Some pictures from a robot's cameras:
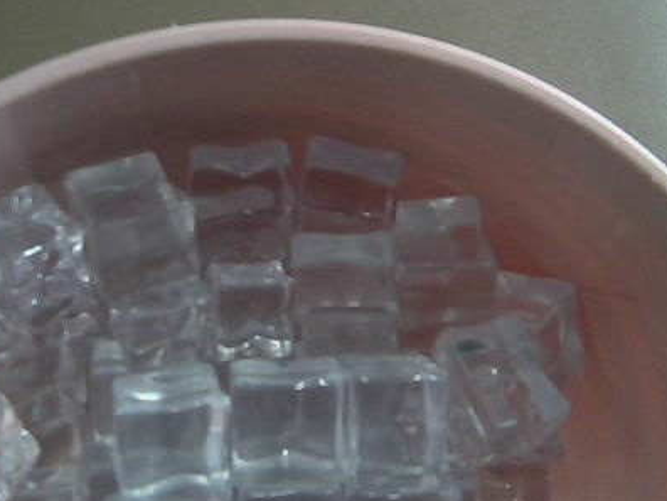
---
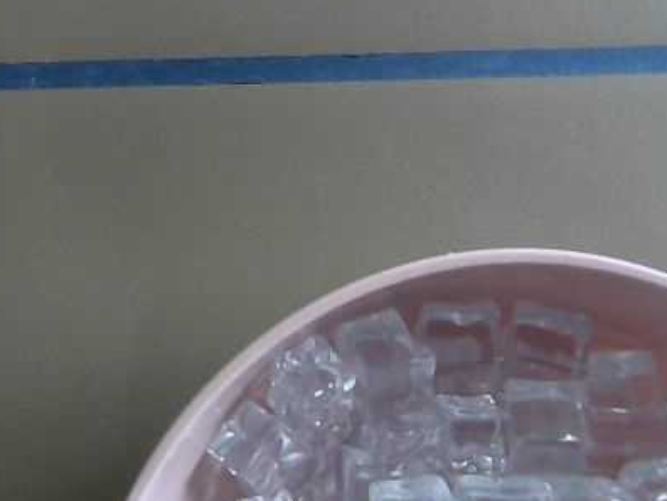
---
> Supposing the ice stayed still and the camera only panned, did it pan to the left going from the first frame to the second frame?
yes
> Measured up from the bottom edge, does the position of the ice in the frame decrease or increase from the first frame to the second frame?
decrease
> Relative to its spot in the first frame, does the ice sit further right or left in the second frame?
right
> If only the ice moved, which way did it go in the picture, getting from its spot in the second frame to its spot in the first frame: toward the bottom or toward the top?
toward the top
